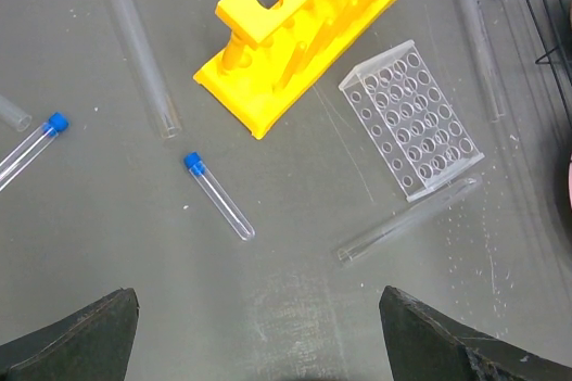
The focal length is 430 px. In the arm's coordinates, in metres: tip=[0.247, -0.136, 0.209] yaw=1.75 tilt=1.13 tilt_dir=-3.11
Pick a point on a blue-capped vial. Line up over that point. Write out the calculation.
Blue-capped vial: pixel (27, 151)
Spot straight below the gripper: (187, 325)
Gap right in the image ≈ -0.126 m
Gap up in the image ≈ 0.128 m
Image right, in the arm's axes = (cos(yaw), sin(yaw)) = (cos(1.75), sin(1.75)) = (-0.178, 0.984)
Image up, in the arm's axes = (-sin(yaw), cos(yaw)) = (-0.984, -0.178)
Move = gap right × image right + gap up × image up = -0.126 × (-0.178, 0.984) + 0.128 × (-0.984, -0.178) = (-0.104, -0.147) m
New position = tip + move = (0.247, -0.136) + (-0.104, -0.147) = (0.143, -0.283) m
Length of the move = √((-0.104)² + (-0.147)²) = 0.180 m
Lined up before the move (within 0.02 m)? 0.180 ≥ 0.02, so no
